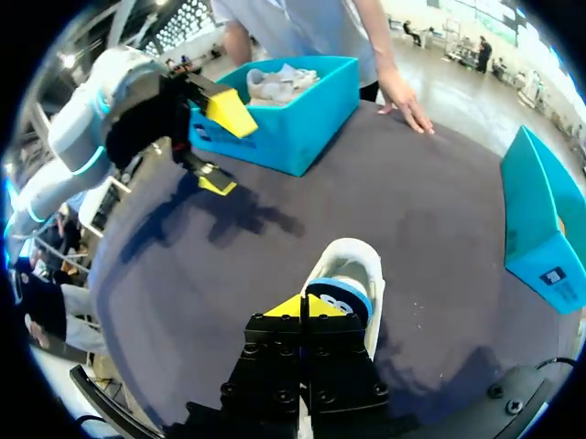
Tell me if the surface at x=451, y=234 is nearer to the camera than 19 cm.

No

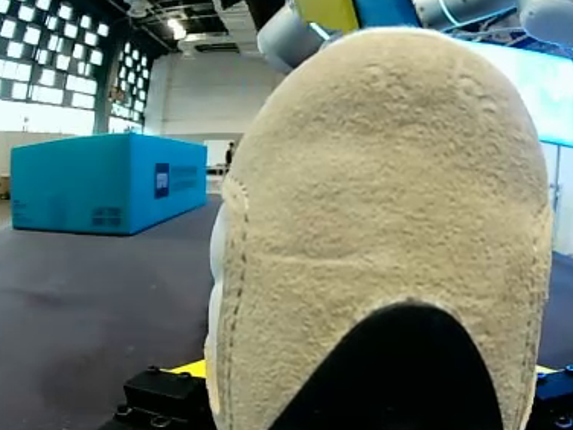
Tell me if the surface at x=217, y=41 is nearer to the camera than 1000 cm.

Yes

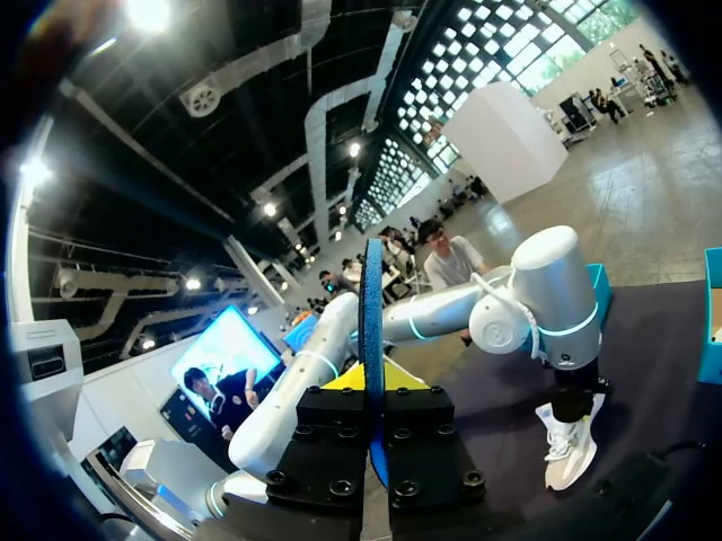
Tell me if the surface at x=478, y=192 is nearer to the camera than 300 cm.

No

